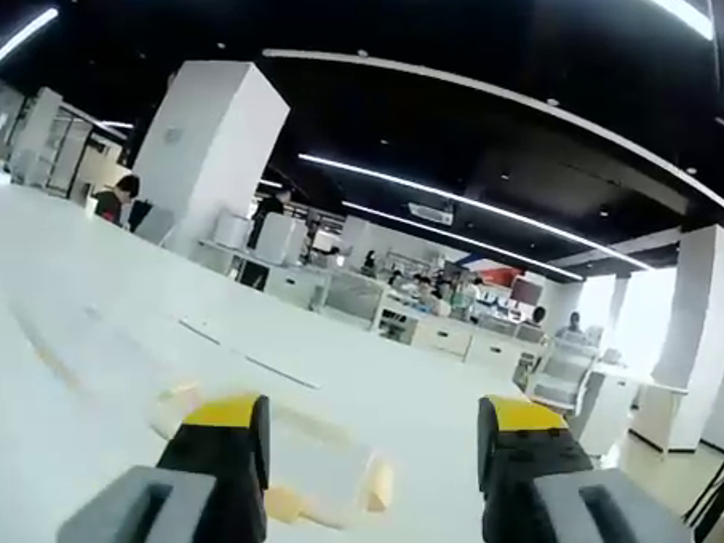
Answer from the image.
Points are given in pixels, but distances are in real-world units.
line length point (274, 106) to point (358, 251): 240 centimeters
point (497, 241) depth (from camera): 489 centimeters
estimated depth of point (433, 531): 21 centimeters
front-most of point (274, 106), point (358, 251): point (274, 106)
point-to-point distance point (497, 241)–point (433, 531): 515 centimeters
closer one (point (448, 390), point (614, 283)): point (448, 390)
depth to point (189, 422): 8 centimeters
